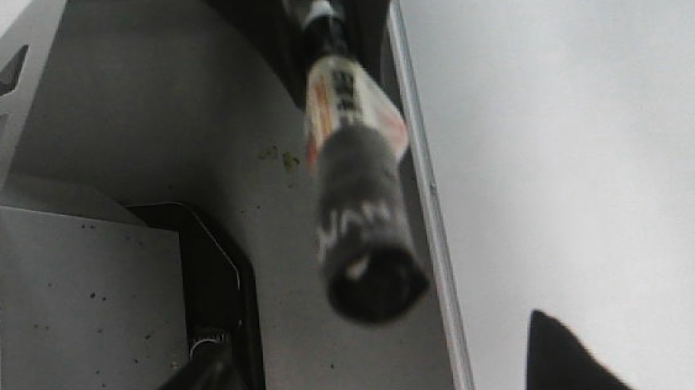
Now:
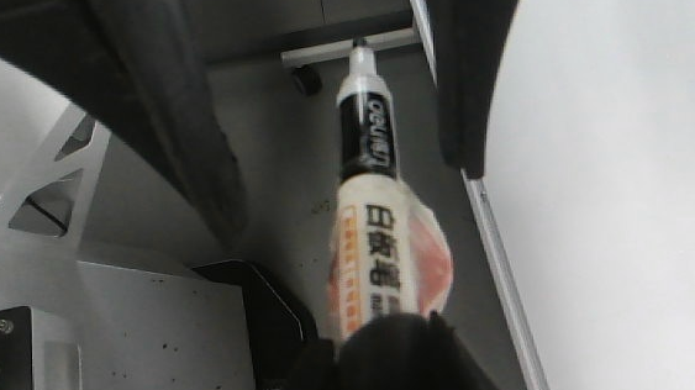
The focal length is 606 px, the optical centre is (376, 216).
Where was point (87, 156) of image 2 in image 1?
[12, 100]
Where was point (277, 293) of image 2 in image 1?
[216, 240]
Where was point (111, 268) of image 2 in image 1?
[37, 214]
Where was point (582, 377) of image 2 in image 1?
[507, 379]
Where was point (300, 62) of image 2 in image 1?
out of view
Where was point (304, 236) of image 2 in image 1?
[248, 183]
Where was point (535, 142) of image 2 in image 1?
[489, 142]
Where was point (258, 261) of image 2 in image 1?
[199, 204]
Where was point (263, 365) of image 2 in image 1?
[196, 314]
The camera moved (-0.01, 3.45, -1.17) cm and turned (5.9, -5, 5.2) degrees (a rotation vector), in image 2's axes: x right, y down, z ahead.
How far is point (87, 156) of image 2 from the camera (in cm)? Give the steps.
Match in image 1: (12, 100)
Lens distortion: small
Corrected for the turn = (12, 100) rotated by (-5.9, 5, -5.2) degrees = (78, 197)
Shift in y = 197 − 156 = 41 px
Pixels from centre = 197 − 216 = -19 px
Depth = (focal length × move down − pixels from centre × move ahead) ÷ shift = (606 × 3.45 − (-19) × (-1.17)) ÷ 41 = (2090.7 − 22.23) ÷ 41 = 2068.47 ÷ 41 = 50.5 cm
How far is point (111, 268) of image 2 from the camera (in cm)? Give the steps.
Match in image 1: (37, 214)
Lens distortion: small
Corrected for the turn = (37, 214) rotated by (-5.9, 5, -5.2) degrees = (105, 303)
Shift in y = 303 − 268 = 35 px
Pixels from centre = 303 − 216 = 87 px
Depth = (focal length × move down − pixels from centre × move ahead) ÷ shift = (606 × 3.45 − 87 × (-1.17)) ÷ 35 = (2090.7 − (-101.79)) ÷ 35 = 2192.49 ÷ 35 = 62.6 cm
